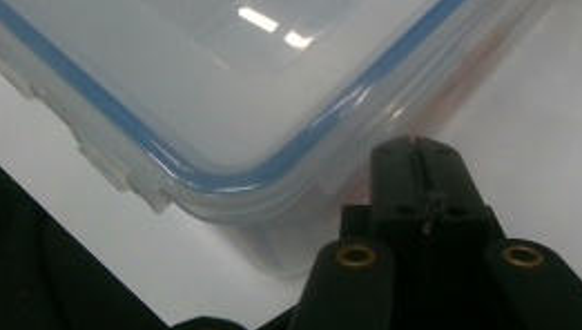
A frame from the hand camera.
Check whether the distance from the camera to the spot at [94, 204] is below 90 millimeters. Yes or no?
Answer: no
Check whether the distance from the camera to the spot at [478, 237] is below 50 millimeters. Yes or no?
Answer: no
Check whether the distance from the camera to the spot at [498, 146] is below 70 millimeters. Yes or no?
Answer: no
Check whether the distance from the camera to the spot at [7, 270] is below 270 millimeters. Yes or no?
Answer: yes
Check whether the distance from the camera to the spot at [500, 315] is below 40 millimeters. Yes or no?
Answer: no
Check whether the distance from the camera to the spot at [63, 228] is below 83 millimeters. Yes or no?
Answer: no
